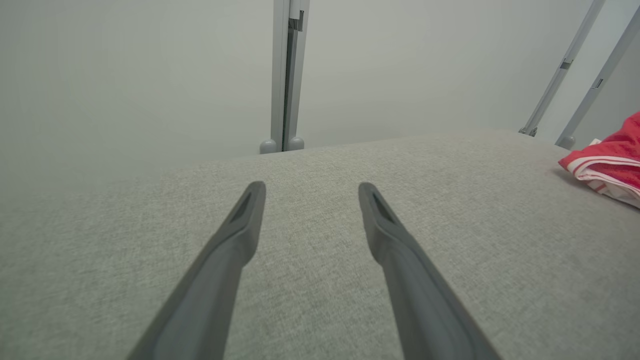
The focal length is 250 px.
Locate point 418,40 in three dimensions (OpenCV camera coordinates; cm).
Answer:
(23.8, -31.7, 58.1)

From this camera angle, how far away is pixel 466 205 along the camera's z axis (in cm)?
20.8

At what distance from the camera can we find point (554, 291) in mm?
141

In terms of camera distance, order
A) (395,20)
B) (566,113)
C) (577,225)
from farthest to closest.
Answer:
(566,113) → (395,20) → (577,225)

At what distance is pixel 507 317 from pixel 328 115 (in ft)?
1.706

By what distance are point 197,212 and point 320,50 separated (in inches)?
17.27

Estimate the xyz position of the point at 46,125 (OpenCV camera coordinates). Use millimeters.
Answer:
(-441, -75, 371)

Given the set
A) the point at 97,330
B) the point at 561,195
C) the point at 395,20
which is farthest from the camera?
the point at 395,20

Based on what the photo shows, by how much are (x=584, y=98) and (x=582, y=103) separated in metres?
0.018

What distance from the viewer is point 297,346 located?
104 mm

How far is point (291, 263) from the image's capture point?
14.0 cm

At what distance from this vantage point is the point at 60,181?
0.420 metres

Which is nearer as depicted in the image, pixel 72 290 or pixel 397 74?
pixel 72 290

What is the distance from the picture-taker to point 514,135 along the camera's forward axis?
1.446 feet

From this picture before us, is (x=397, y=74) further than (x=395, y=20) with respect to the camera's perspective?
Yes

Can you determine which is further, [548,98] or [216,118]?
[548,98]

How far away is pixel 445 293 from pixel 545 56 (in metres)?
1.147

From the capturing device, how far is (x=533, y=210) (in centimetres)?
21.3

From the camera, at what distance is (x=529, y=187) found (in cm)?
25.0

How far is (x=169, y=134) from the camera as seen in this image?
460 millimetres

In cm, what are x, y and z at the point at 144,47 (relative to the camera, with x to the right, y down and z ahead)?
(-27.7, -19.7, 37.7)

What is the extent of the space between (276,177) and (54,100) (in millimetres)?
416
